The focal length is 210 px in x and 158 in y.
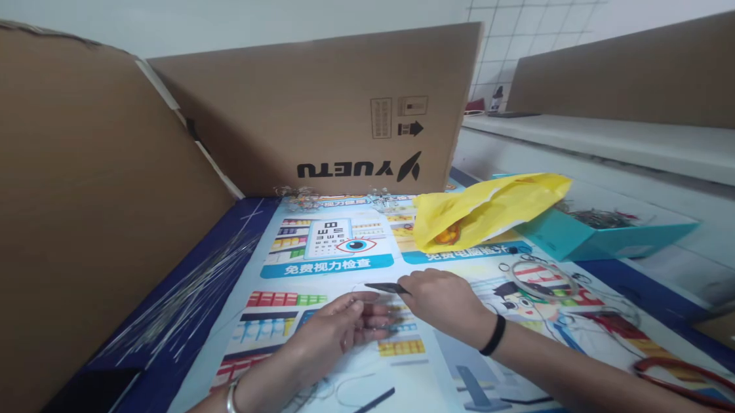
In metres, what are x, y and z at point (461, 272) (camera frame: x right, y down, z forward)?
(0.164, 0.155, 0.359)

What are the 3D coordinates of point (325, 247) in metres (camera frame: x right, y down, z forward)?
(-0.091, 0.119, 0.437)

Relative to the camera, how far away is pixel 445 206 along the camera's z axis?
0.48 m

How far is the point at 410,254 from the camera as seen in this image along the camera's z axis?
0.40 metres

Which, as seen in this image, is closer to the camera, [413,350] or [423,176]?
[413,350]

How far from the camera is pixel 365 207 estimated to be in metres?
0.59

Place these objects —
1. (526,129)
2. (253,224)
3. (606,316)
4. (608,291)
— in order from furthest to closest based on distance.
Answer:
1. (526,129)
2. (253,224)
3. (608,291)
4. (606,316)

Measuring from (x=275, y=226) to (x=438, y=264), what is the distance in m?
0.40

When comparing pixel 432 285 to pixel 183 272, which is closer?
pixel 432 285

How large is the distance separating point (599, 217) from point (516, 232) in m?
0.13

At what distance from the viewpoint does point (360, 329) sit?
0.839 feet

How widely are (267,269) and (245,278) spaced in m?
0.04

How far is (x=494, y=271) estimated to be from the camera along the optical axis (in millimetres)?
357

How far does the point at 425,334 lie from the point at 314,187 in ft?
1.83

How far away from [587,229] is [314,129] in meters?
0.59

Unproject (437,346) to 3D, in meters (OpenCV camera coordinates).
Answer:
(0.087, 0.235, 0.252)

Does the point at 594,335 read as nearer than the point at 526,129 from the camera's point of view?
Yes

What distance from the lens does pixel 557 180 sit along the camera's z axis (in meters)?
0.37

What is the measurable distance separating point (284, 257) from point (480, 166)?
0.84 m

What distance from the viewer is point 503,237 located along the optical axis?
443mm

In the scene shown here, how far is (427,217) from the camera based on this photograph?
1.549 feet

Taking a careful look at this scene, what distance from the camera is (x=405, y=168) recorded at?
58.9cm

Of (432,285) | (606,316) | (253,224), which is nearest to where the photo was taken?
(432,285)
